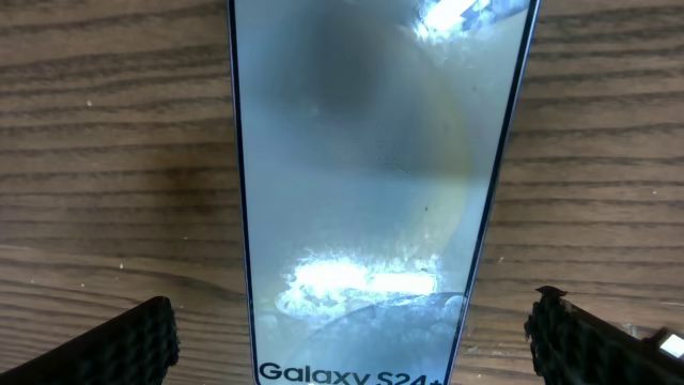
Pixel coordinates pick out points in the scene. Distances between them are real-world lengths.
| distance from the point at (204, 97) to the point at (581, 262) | 13 centimeters. |
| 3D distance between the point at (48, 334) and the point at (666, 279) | 24 centimeters. |
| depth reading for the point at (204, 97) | 10 centimeters. |
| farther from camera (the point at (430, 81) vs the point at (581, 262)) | The point at (581, 262). |
